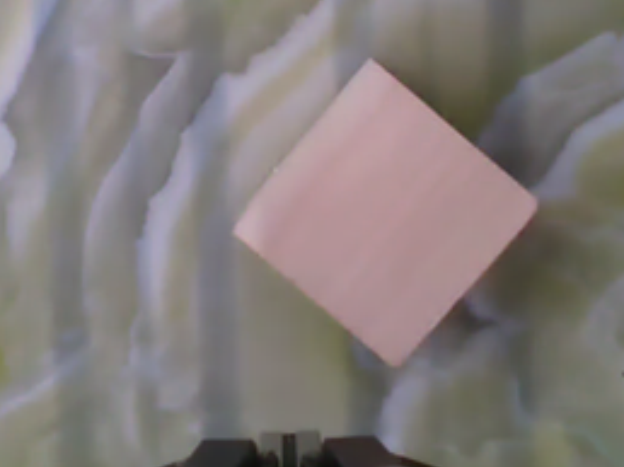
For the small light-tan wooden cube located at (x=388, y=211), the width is 4.9 centimetres.
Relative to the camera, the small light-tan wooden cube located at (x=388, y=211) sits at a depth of 24.5 centimetres.
